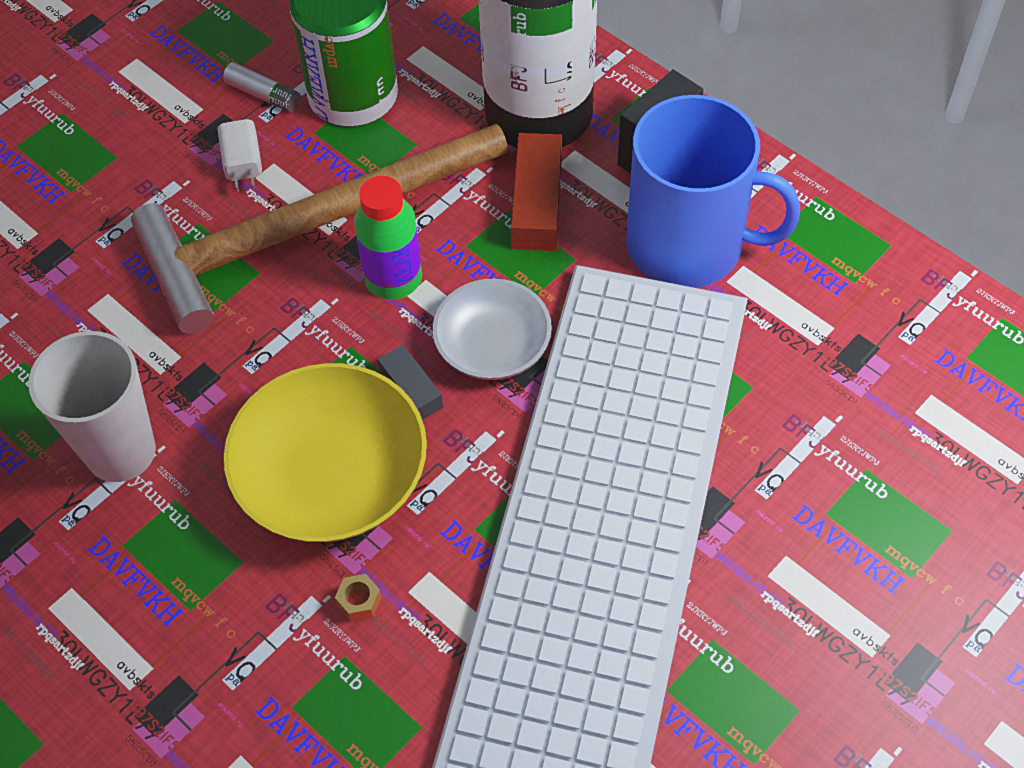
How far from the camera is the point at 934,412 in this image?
1062mm

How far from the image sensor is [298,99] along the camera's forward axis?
121.8cm

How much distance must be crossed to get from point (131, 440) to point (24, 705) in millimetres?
184

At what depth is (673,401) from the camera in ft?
3.46

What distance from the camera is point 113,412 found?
3.153 feet

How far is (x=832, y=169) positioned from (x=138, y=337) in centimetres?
137.3

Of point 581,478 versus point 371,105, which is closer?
point 581,478

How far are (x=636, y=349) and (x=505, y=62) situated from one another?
239mm

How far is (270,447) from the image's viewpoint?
3.442 ft

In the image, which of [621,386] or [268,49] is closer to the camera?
[621,386]

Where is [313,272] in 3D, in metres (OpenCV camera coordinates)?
(-0.151, -0.085, 1.137)

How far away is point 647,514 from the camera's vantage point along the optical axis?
39.62 inches

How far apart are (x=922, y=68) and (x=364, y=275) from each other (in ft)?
4.84

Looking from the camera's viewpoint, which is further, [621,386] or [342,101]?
[342,101]

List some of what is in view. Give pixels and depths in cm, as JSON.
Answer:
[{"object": "cup", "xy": [90, 389], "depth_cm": 103.1}, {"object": "plug", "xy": [239, 151], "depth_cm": 117.0}]

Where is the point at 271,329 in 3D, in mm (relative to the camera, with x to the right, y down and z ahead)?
(-178, -40, 1111)

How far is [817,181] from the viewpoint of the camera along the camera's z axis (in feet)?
3.85

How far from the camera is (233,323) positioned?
1114 mm
